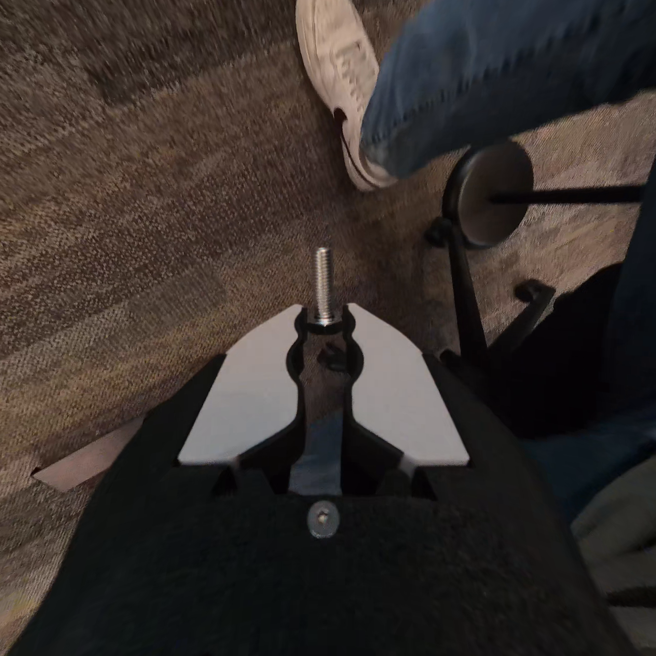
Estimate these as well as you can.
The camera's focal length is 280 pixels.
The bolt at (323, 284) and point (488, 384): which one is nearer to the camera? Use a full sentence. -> Of the bolt at (323, 284) and point (488, 384), nearest the camera position is the bolt at (323, 284).
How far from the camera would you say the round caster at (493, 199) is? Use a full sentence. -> The picture puts the round caster at (493, 199) at a depth of 64.2 cm.
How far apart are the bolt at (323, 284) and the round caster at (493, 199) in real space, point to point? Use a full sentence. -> As the crow flies, the bolt at (323, 284) to the round caster at (493, 199) is 71.0 cm.
